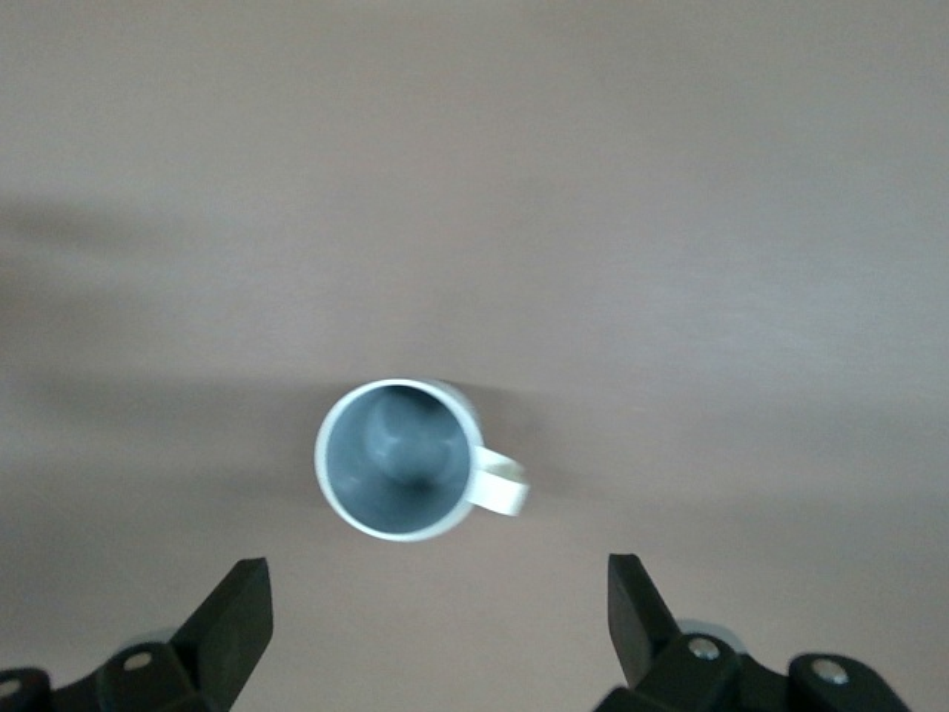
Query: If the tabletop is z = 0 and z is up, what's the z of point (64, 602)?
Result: 0.0 cm
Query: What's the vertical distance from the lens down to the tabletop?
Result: 38.3 cm
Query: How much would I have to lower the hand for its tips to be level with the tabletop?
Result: 22.0 cm
